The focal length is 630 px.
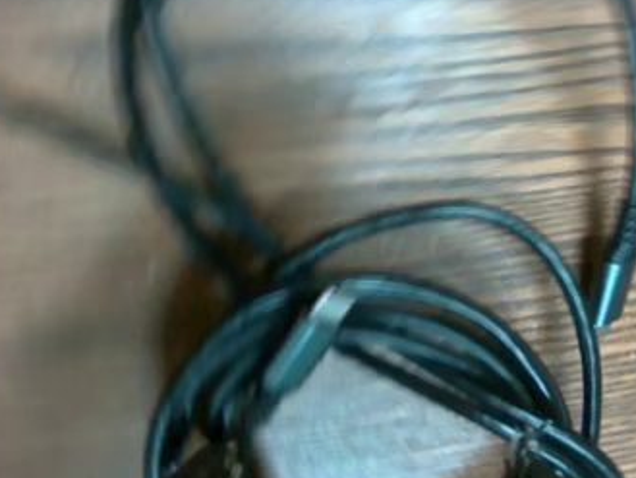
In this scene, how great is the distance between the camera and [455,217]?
0.532ft

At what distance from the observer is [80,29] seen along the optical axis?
0.15 meters

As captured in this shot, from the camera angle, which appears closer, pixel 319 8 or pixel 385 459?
pixel 319 8

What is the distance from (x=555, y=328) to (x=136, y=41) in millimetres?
130

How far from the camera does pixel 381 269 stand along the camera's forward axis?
16.4 centimetres

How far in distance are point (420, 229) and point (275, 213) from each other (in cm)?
3.7

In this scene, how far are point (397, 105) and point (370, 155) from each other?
0.046 ft

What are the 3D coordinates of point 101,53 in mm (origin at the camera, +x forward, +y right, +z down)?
(151, -49, -43)

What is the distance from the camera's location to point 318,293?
0.511ft

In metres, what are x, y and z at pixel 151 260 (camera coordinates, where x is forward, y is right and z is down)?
(0.161, -0.041, 0.005)

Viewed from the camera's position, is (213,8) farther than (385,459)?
No

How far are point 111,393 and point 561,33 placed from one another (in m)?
0.15

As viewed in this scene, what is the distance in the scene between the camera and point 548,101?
15.8 cm

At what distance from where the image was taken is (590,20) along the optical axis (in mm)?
154

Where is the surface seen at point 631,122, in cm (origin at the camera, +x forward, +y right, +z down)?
(16.0, 8.3, -3.1)

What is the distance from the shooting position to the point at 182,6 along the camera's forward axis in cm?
15.0

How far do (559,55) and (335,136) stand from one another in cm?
6.1

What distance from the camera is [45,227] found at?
15.8 centimetres

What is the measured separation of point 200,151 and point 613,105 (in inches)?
4.20

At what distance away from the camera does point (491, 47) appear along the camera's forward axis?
15.5cm
